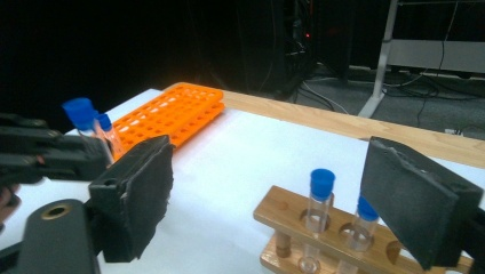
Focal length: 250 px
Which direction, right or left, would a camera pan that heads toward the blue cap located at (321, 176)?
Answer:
right
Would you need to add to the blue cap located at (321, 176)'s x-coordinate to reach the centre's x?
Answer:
no
